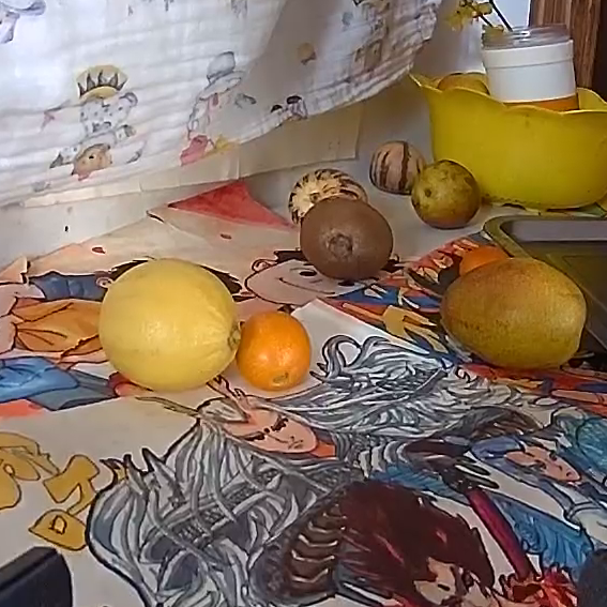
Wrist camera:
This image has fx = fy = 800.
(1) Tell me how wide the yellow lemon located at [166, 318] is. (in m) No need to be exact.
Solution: About 0.06 m across.
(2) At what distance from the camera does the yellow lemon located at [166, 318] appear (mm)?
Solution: About 310 mm.
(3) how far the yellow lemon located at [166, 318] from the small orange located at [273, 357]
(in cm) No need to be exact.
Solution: About 5 cm.
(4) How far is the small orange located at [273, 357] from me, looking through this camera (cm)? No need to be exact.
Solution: Maybe 33 cm.
